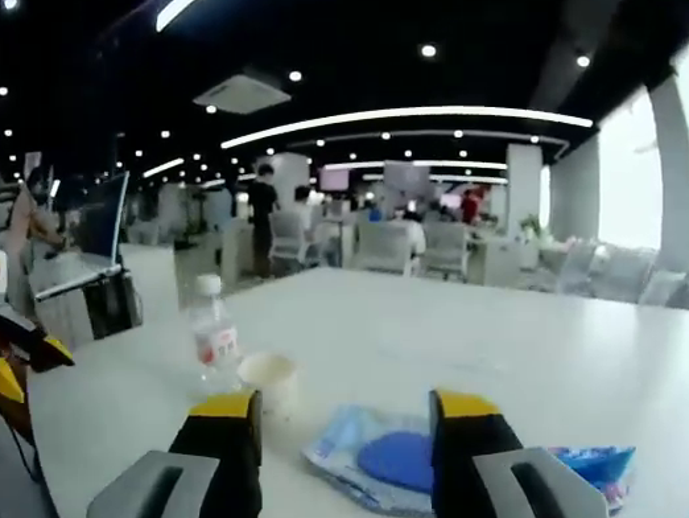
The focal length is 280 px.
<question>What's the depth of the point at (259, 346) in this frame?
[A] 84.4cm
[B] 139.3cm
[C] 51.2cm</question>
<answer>[C]</answer>
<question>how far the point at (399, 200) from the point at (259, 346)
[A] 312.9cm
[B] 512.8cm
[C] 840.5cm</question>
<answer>[A]</answer>
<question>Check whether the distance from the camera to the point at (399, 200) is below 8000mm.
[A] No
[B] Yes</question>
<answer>[B]</answer>
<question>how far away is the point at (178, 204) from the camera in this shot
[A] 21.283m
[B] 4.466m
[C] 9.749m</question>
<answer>[B]</answer>
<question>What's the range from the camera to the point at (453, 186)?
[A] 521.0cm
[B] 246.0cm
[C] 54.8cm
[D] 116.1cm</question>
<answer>[A]</answer>
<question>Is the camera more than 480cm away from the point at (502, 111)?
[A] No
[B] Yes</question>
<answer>[A]</answer>
